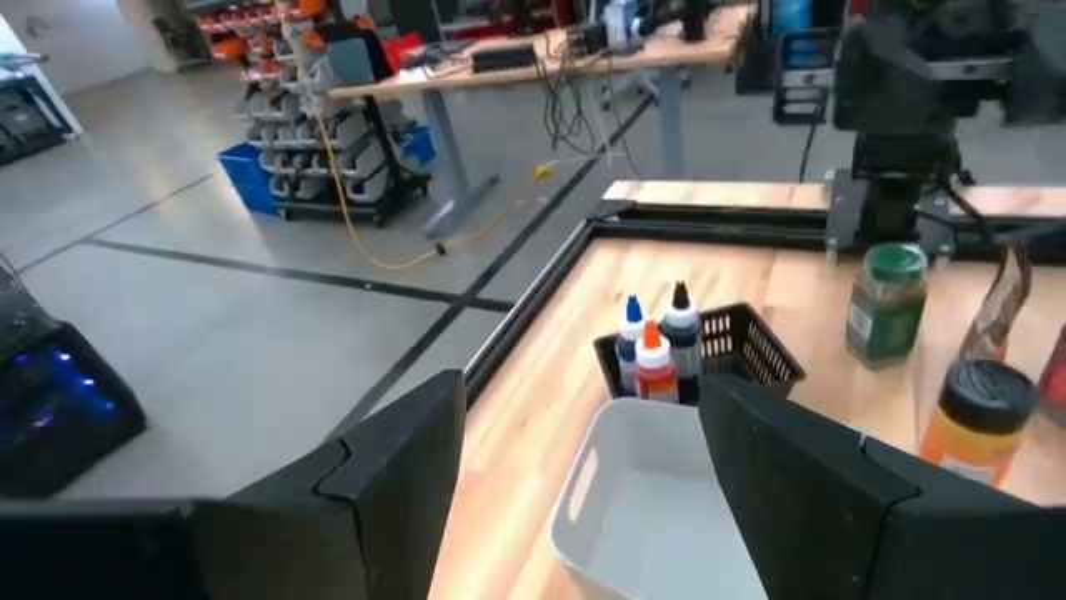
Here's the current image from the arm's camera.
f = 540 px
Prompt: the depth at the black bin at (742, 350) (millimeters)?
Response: Estimated at 530 mm.

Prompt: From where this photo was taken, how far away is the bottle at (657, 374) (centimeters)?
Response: Looks like 43 cm.

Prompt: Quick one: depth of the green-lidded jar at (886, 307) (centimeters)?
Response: That's 45 cm.

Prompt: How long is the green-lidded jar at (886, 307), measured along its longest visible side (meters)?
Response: It's about 0.11 m long.

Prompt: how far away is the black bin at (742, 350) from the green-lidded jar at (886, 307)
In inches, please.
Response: About 5 in apart.

